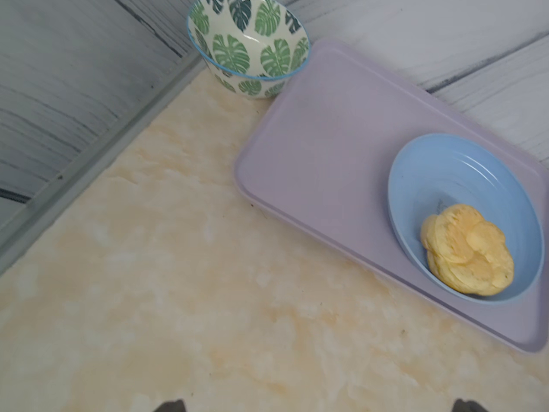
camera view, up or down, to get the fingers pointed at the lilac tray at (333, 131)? Up.
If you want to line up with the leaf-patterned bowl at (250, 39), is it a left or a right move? Left.
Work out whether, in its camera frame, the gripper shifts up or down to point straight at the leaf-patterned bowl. Up.
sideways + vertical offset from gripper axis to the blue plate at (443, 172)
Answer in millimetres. 164 mm to the right / 0 mm up.
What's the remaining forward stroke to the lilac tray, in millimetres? 298 mm.
